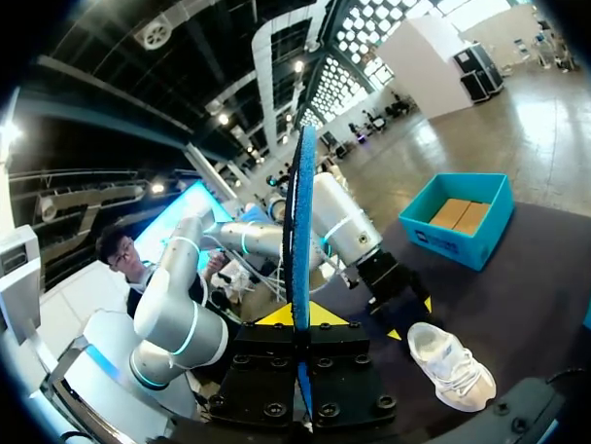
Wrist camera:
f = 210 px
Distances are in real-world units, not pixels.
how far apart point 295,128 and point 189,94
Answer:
approx 4.47m
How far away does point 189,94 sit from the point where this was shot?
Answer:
Around 4.32m.
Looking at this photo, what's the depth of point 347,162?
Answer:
Approximately 7.02m.
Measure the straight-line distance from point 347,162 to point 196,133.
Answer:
Best guess: 5.41m.
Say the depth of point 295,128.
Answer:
It's 7.68m away.
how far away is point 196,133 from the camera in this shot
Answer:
Somewhere near 5.95m.
